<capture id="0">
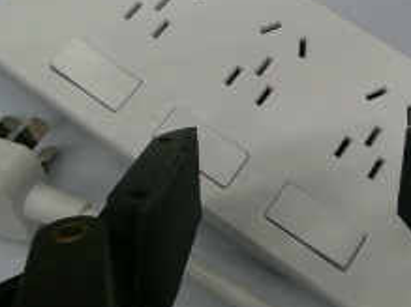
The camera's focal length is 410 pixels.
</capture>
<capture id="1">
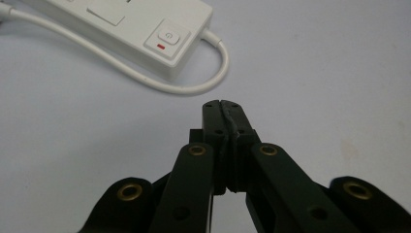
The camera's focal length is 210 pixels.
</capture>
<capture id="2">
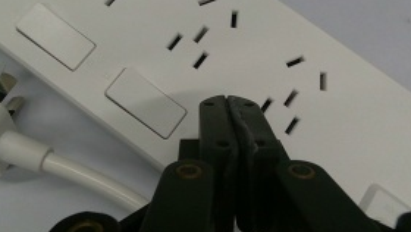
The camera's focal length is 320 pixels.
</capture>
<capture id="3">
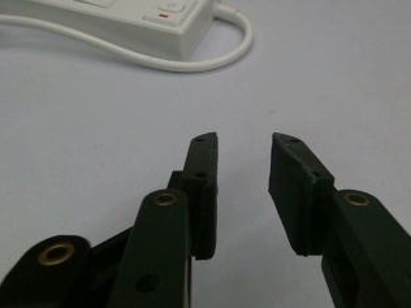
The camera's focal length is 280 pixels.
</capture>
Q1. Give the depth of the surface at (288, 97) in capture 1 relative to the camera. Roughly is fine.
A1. 22cm.

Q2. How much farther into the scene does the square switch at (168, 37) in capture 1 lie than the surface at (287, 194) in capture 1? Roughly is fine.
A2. 13cm.

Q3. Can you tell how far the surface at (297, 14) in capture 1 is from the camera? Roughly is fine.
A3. 27cm.

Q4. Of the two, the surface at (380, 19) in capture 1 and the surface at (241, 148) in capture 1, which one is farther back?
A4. The surface at (380, 19) in capture 1.

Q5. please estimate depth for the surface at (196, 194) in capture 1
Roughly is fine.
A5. 6cm.

